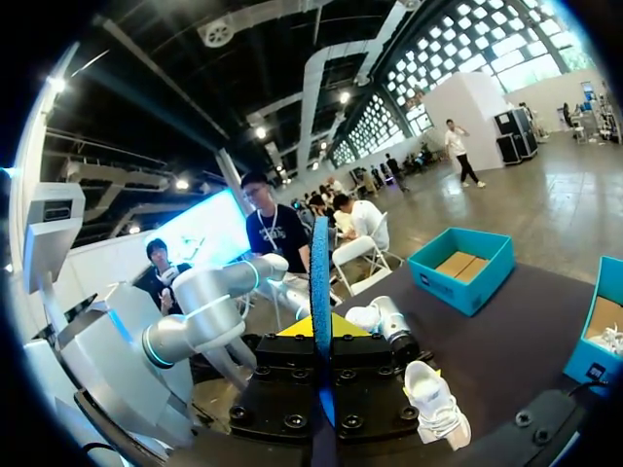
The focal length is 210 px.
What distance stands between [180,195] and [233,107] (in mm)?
3323

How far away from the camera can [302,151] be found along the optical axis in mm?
6693

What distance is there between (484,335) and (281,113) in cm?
664.5

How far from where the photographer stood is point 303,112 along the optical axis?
5503 mm

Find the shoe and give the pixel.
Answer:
(438, 404)

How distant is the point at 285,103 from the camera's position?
493.4cm

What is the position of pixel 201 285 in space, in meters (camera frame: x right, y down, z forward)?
(-0.265, 0.099, 0.372)

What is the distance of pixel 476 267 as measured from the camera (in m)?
0.69

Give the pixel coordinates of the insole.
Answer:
(319, 282)

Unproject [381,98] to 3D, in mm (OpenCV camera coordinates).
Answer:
(2096, -5287, 6189)

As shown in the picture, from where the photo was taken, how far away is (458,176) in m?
4.85

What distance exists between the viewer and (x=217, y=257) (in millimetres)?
1734

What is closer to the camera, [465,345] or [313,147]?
[465,345]

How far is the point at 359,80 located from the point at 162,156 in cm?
640.2

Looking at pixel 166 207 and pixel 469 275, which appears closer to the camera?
pixel 469 275

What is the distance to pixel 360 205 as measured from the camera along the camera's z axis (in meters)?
2.34

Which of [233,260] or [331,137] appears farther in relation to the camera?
[331,137]

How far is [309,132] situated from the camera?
6555 millimetres

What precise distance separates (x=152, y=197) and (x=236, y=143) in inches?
126.03
